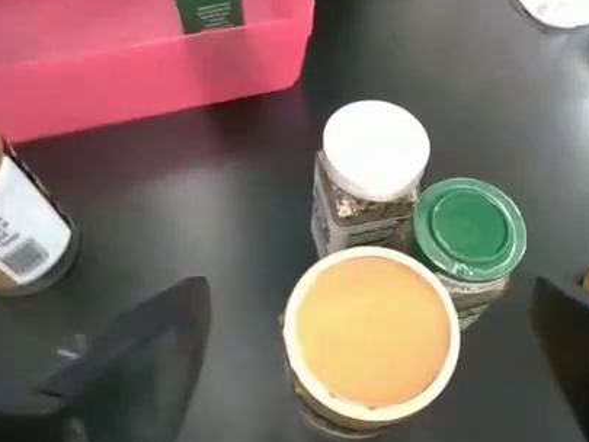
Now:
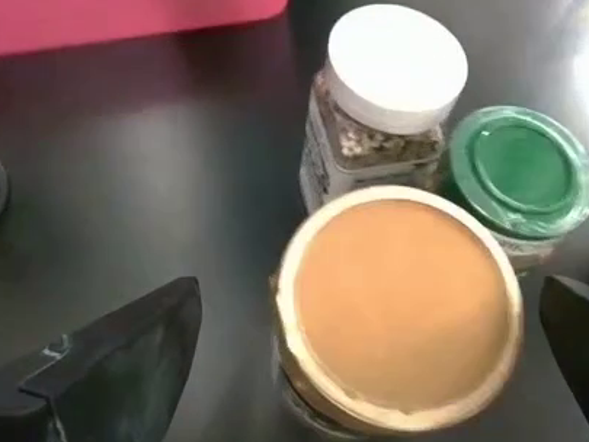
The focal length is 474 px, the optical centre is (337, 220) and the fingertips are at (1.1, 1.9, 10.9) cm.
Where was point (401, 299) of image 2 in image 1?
[371, 329]
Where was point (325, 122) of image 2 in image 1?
[325, 190]
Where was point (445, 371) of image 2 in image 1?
[402, 379]
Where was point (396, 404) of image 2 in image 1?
[366, 402]
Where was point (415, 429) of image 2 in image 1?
[378, 419]
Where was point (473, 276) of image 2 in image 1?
[424, 313]
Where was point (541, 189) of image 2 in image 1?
[482, 244]
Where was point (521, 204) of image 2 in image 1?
[465, 256]
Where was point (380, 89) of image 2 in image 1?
[362, 170]
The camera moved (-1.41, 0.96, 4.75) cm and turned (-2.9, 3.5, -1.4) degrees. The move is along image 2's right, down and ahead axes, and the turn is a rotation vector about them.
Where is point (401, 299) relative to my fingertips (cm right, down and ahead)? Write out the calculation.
In image 1: (371, 329)
Lens distortion: small
With the camera's turn undone = (371, 329) rotated by (2.9, -3.5, 1.4) degrees = (339, 304)
Shift in x = 339 − 401 = -62 px
Pixels from centre = 339 − 337 = 2 px
Depth = (focal length × move right − pixels from centre × move ahead) ÷ shift = (474 × (-1.41) − 2 × 4.75) ÷ (-62) = (-668.34 − 9.5) ÷ (-62) = -677.84 ÷ (-62) = 10.9 cm
Right of the camera = (x − centre x) × depth ÷ focal length = (401 − 337) × 10.9 ÷ 474 = 1.5 cm
Down from the camera = (y − centre y) × depth ÷ focal length = (299 − 220) × 10.9 ÷ 474 = 1.8 cm
From the fingertips = (right, down, depth) − fingertips = (1.5, 1.8, 10.9) − (1.1, 1.9, 10.9) = (0.4, -0.1, 0.0) cm
Between the fingers? yes
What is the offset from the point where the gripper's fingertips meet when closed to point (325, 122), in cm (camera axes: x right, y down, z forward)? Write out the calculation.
In image 1: (325, 190)
Lens distortion: small
With the camera's turn undone = (325, 190) rotated by (2.9, -3.5, 1.4) degrees = (297, 165)
Shift in y = 165 − 122 = 43 px
Pixels from centre = 165 − 220 = -55 px
Depth = (focal length × move down − pixels from centre × move ahead) ÷ shift = (474 × 0.96 − (-55) × 4.75) ÷ 43 = (455.04 − (-261.25)) ÷ 43 = 716.29 ÷ 43 = 16.7 cm
Right of the camera = (x − centre x) × depth ÷ focal length = (325 − 337) × 16.7 ÷ 474 = -0.4 cm
Down from the camera = (y − centre y) × depth ÷ focal length = (122 − 220) × 16.7 ÷ 474 = -3.5 cm
From the fingertips = (right, down, depth) − fingertips = (-0.4, -3.5, 16.7) − (1.1, 1.9, 10.9) = (-1.5, -5.4, 5.8) cm
Between the fingers? no
